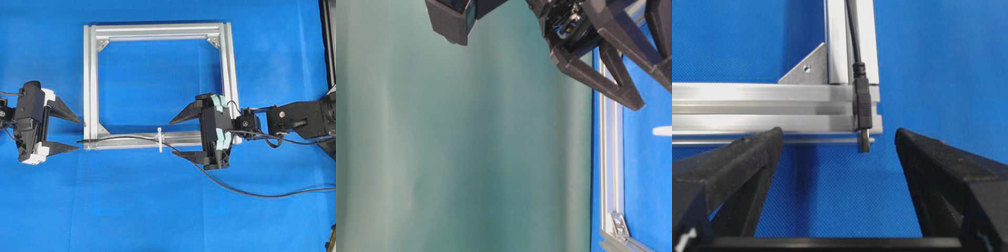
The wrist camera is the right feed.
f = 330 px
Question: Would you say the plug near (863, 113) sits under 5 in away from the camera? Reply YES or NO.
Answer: NO

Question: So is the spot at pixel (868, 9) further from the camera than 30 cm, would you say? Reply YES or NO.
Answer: NO

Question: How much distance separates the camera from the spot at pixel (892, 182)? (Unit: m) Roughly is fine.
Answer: 0.21 m

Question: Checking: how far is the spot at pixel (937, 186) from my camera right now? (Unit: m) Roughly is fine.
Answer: 0.10 m

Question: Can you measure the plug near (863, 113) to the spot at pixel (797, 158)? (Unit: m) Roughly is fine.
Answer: 0.06 m

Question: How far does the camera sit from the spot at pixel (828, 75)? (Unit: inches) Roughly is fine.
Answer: 8 in

